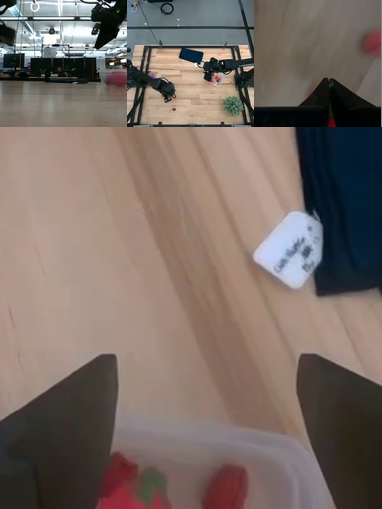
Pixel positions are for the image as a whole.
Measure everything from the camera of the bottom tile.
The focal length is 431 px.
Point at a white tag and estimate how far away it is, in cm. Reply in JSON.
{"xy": [288, 249], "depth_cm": 26.8}
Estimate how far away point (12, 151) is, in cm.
27.3
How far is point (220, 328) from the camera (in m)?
0.254
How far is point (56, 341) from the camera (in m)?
0.243
